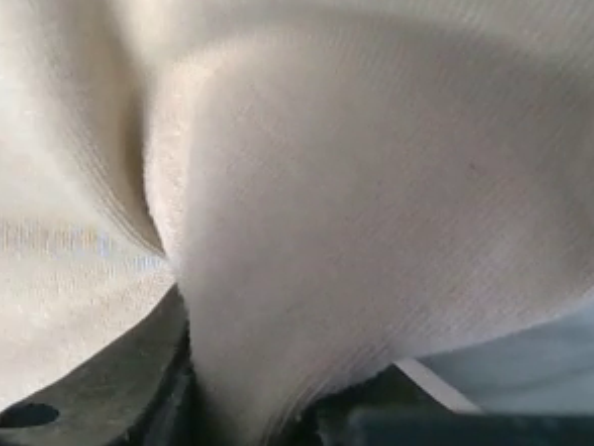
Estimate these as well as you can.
[request] What depth would a depth sensor at the camera report for the spot at pixel (95,136)?
[reply] about 5.4 inches
[request] Depth estimate for the spot at pixel (439,321), please.
[reply] about 4.3 inches
[request] How far off is the spot at pixel (79,114) from whoever took this picture?
[reply] about 5.3 inches
[request] So how far away from us is the spot at pixel (59,190) in this picture?
[reply] about 5.9 inches
